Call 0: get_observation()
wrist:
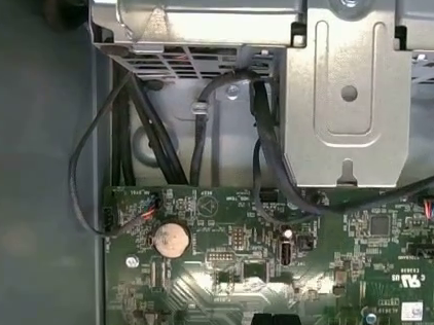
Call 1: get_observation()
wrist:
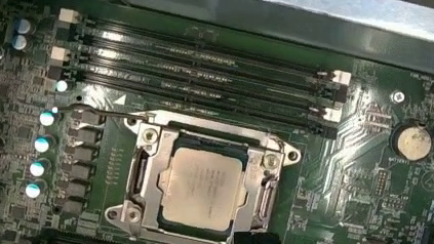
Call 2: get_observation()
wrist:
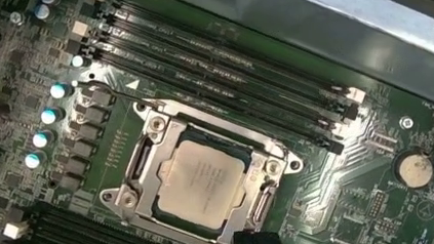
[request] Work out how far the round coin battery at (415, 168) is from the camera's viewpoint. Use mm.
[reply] 236
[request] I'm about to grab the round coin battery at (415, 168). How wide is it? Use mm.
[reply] 24
